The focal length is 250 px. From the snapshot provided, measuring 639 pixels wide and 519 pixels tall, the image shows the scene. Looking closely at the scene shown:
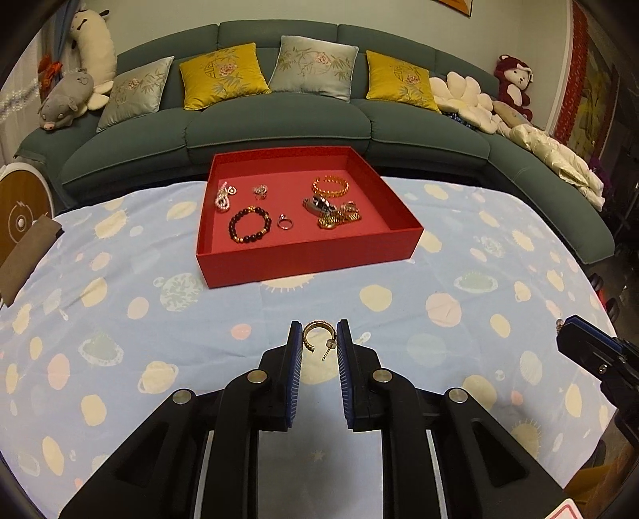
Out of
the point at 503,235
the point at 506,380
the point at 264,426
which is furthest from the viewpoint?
the point at 503,235

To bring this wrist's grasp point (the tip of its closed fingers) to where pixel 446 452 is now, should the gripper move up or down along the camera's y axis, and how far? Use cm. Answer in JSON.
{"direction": "down", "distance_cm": 2.0}

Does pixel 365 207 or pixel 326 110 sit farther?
pixel 326 110

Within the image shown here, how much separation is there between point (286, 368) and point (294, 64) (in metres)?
1.346

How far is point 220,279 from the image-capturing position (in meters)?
0.233

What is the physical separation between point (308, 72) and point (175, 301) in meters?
1.224

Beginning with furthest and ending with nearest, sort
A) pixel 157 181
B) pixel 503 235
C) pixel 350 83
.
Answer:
pixel 350 83, pixel 157 181, pixel 503 235

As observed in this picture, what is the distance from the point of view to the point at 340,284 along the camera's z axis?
260 millimetres

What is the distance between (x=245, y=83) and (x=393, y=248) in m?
1.141

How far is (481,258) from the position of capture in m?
0.313

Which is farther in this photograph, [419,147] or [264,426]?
[419,147]

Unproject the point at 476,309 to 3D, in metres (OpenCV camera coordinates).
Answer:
(0.185, 0.048, 0.251)

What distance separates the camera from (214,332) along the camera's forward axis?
0.210 metres

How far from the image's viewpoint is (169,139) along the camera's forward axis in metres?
0.698

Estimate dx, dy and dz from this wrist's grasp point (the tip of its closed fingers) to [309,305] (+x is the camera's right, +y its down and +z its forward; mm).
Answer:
(-11, 1, 110)

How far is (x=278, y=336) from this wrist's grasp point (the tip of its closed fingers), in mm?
96

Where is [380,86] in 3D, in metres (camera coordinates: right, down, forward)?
(0.312, -0.956, 1.015)

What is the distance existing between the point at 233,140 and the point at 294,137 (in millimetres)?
217

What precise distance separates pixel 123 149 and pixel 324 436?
1.092 metres

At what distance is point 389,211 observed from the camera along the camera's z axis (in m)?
0.324

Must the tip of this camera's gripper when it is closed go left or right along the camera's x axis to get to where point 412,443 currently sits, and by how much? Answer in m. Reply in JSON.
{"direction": "right", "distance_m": 0.024}

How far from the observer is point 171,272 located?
25.0 cm

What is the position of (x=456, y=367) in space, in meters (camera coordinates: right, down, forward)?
(0.132, 0.097, 0.203)

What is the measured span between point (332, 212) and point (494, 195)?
0.446 meters

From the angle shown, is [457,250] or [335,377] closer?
[335,377]

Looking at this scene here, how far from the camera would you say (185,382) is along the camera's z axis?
0.174 meters

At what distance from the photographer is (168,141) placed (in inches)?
27.46
